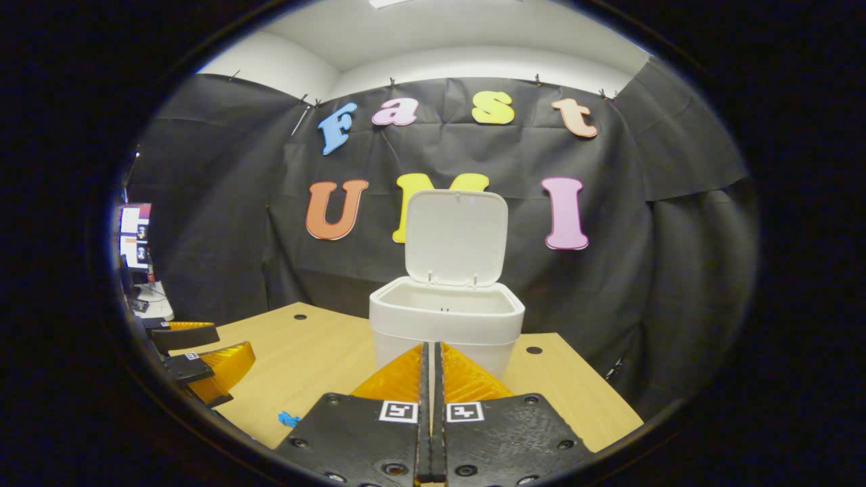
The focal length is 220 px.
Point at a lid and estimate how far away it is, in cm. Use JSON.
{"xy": [455, 218], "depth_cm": 40.1}
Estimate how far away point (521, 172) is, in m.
0.717
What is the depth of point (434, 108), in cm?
81.3
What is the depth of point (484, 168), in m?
0.751
